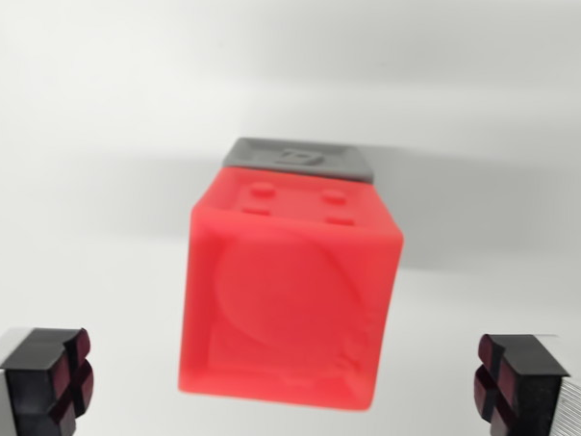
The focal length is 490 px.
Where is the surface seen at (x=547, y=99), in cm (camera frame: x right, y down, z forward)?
(11.2, -5.1, 21.2)

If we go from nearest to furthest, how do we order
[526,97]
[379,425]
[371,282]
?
[371,282]
[526,97]
[379,425]

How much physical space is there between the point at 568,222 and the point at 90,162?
0.22 meters

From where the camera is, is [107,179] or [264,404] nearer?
[107,179]

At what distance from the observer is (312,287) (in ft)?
0.41

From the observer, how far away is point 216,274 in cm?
12.2

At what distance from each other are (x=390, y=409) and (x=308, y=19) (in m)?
0.20

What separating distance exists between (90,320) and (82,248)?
0.126ft

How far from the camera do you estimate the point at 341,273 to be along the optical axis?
122 millimetres

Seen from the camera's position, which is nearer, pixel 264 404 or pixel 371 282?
pixel 371 282

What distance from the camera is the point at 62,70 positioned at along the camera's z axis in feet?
0.69

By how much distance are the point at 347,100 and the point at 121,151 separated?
10.3cm

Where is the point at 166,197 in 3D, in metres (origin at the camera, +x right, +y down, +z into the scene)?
(-0.057, -0.009, 0.226)

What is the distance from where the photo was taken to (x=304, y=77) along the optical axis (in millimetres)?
210

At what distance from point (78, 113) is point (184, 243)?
0.243 feet

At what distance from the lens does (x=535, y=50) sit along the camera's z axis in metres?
0.21

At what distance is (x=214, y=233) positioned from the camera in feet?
0.39

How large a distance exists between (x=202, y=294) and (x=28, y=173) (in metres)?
0.14

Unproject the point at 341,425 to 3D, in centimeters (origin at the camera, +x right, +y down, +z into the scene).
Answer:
(2.8, 11.1, 26.2)

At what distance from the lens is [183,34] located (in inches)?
8.10

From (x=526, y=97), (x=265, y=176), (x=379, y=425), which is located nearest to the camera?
(x=265, y=176)

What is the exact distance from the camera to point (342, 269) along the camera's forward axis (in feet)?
0.40

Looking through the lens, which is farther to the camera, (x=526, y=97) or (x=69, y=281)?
(x=69, y=281)
